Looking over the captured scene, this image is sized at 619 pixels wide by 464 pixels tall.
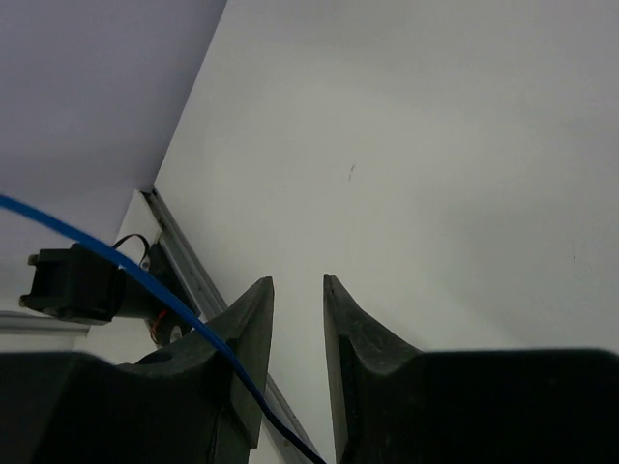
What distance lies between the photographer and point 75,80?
59.0 centimetres

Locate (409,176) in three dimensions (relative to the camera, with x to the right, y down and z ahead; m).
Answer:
(0.068, -0.040, 0.264)

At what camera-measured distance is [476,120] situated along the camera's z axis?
0.23 m

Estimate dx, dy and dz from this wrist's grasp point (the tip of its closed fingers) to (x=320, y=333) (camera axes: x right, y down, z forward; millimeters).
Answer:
(12, 58, 147)

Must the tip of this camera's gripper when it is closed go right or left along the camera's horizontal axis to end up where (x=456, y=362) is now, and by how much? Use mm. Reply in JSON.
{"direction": "right", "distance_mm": 18}

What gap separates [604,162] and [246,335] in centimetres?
18.9

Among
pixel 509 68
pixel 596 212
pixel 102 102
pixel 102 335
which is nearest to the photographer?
pixel 596 212

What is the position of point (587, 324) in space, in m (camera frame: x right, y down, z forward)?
(0.126, 0.041, 0.173)

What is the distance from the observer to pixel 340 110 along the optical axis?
1.088ft

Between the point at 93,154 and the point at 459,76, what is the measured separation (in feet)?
2.03

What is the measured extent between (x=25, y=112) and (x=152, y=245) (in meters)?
0.28

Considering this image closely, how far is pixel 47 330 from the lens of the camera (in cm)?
69.9

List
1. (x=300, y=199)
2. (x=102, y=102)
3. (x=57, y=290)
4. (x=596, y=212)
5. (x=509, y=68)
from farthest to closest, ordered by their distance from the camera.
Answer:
(x=102, y=102), (x=57, y=290), (x=300, y=199), (x=509, y=68), (x=596, y=212)

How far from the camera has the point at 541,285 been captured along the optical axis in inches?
7.47

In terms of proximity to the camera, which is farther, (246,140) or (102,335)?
(102,335)

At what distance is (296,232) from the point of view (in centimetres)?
34.4

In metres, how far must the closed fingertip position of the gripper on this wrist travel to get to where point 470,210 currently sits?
0.13

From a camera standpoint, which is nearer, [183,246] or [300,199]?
[300,199]

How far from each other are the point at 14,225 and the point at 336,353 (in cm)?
75.2

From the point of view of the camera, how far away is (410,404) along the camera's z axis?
0.04 meters

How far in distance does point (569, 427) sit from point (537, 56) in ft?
0.80

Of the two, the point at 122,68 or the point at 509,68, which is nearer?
the point at 509,68

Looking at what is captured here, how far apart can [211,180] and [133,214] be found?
0.875ft

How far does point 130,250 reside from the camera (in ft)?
2.16

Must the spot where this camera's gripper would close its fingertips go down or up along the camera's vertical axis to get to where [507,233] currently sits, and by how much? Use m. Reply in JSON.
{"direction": "up", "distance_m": 0.020}

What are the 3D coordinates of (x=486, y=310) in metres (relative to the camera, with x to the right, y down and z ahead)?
(0.096, 0.041, 0.207)

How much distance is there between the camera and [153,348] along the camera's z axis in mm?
527
